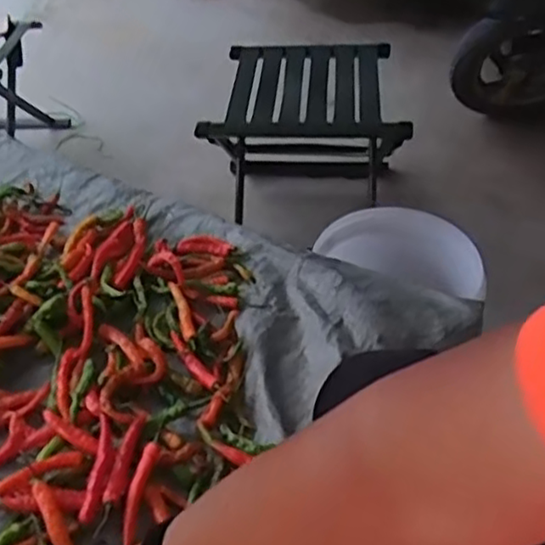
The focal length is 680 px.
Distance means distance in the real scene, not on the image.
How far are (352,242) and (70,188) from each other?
475 millimetres

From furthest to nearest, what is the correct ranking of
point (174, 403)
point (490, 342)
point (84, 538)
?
point (174, 403) → point (84, 538) → point (490, 342)

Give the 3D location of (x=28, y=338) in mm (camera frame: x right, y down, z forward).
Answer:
(-286, 77, 790)

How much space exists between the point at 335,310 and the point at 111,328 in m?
0.274

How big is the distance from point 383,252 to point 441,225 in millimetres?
109

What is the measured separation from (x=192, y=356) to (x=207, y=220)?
28.2 cm

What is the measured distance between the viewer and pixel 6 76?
1569 mm

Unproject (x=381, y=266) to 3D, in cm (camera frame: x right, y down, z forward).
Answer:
(18.2, -1.2, 115.8)

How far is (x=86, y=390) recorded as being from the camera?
0.725m

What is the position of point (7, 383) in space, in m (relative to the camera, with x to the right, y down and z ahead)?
(-0.294, 0.123, 0.750)

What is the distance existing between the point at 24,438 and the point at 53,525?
4.16 inches

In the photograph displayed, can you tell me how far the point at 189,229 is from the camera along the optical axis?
1.005m

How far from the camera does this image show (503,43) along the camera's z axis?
1595 millimetres

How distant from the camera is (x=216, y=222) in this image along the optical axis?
3.214 feet

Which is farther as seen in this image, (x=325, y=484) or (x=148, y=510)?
(x=148, y=510)

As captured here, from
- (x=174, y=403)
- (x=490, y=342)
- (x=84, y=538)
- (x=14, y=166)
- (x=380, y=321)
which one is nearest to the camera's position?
(x=490, y=342)

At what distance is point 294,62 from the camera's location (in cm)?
134.7

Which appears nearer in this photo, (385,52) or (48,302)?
(48,302)

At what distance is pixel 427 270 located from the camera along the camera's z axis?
3.729 ft

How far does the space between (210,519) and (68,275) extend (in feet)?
1.784

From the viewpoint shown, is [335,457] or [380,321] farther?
[380,321]

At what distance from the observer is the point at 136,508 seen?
0.622 meters

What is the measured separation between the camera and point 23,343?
30.98 inches
